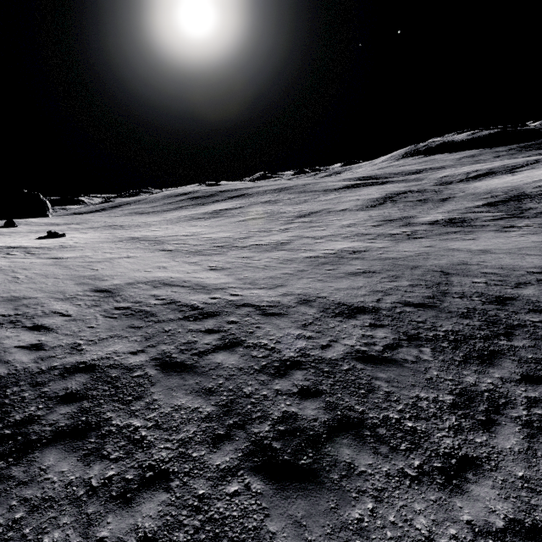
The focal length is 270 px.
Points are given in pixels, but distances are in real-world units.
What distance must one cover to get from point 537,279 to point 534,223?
12.0 m

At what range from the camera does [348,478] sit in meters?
5.12

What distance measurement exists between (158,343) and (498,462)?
8934mm

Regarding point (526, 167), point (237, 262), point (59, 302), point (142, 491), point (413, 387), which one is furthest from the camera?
point (526, 167)

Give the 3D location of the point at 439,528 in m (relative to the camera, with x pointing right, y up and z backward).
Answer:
(2.72, -4.14, -4.37)

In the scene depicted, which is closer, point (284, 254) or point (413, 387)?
point (413, 387)

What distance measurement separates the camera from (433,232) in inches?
802

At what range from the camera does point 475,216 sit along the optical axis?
2423 cm

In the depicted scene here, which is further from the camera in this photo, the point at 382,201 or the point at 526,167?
the point at 526,167

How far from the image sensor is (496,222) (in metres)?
21.7

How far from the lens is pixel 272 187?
79250 mm

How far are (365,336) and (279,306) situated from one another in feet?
12.0

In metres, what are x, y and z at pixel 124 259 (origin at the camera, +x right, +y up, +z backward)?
(-9.56, 0.74, -17.62)

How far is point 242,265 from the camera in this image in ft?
54.0

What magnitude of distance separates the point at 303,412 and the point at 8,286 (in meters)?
14.1

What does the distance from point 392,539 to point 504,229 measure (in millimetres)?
22360

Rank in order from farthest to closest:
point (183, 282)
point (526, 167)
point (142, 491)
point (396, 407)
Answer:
point (526, 167) → point (183, 282) → point (396, 407) → point (142, 491)

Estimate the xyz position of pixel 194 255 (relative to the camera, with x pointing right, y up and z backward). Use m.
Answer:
(-5.37, 1.10, -19.00)

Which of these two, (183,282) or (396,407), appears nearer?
(396,407)

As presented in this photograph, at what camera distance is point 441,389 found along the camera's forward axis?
6.93m

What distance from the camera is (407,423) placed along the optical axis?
6.11 m

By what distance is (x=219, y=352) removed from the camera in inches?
331

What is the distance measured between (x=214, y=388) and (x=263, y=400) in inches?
53.6
